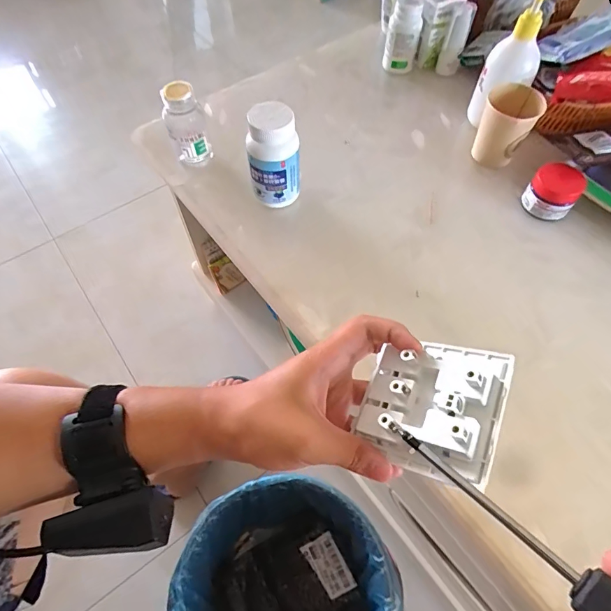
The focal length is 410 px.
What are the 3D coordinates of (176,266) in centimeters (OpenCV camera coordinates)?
(-30.1, -9.0, 95.9)

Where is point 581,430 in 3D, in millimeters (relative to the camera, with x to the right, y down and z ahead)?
(259, 118, 388)

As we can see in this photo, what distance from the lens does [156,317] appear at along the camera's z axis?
94.7 cm

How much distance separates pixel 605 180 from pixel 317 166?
1.197ft

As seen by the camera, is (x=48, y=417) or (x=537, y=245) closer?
(x=48, y=417)

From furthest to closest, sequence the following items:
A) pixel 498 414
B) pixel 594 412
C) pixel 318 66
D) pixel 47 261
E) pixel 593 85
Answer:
pixel 47 261 → pixel 318 66 → pixel 593 85 → pixel 594 412 → pixel 498 414

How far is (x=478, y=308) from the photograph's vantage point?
1.483ft

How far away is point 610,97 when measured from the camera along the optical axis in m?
0.512

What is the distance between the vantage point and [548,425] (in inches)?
15.57

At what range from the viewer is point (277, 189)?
0.495 meters

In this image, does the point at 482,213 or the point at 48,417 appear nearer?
the point at 48,417

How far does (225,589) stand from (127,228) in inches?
31.27

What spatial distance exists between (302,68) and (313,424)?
0.629m

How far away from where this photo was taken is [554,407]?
15.84 inches

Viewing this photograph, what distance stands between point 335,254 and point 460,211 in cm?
17.6

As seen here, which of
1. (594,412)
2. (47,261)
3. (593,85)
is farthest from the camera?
(47,261)

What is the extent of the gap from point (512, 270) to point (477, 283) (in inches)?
1.79

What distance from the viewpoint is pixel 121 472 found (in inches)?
9.81

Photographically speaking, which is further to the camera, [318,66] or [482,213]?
[318,66]

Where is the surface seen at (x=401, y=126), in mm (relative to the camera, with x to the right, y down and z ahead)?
(140, -261, 605)

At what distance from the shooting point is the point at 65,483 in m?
0.250

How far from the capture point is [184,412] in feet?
0.824

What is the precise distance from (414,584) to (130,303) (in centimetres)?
81.5
